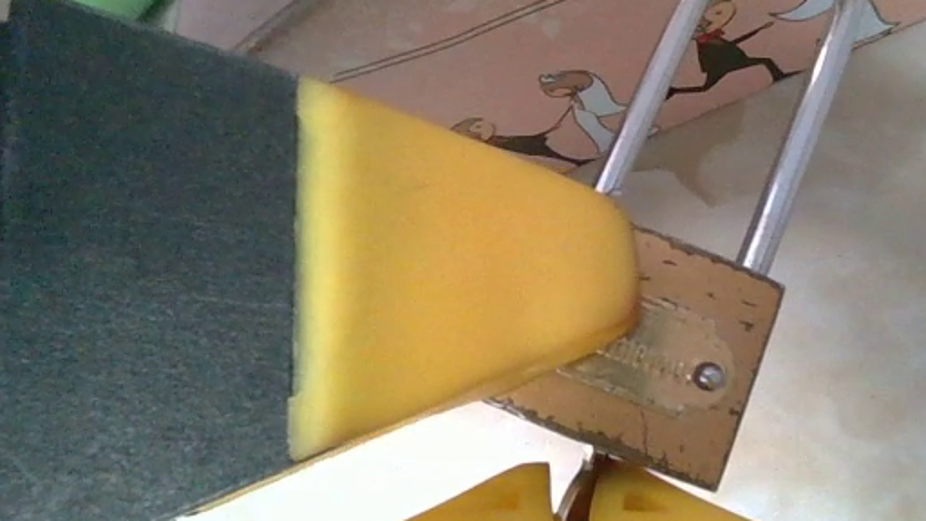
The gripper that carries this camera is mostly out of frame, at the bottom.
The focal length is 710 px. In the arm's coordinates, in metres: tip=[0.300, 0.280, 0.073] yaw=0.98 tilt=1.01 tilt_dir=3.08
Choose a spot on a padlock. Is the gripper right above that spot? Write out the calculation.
Padlock: pixel (659, 400)
Spot straight below the gripper: (571, 498)
Gap right in the image ≈ 0.018 m
Gap up in the image ≈ 0.011 m
Image right, in the arm's axes = (cos(yaw), sin(yaw)) = (cos(0.98), sin(0.98)) = (0.557, 0.830)
Image up, in the arm's axes = (-sin(yaw), cos(yaw)) = (-0.830, 0.557)
Move = gap right × image right + gap up × image up = 0.018 × (0.557, 0.830) + 0.011 × (-0.830, 0.557) = (0.001, 0.021) m
New position = tip + move = (0.300, 0.280) + (0.001, 0.021) = (0.301, 0.301) m
Distance to move = √(0.001² + 0.021²) = 0.021 m
Lined up (within 0.02 m)? 0.021 ≥ 0.02, so no
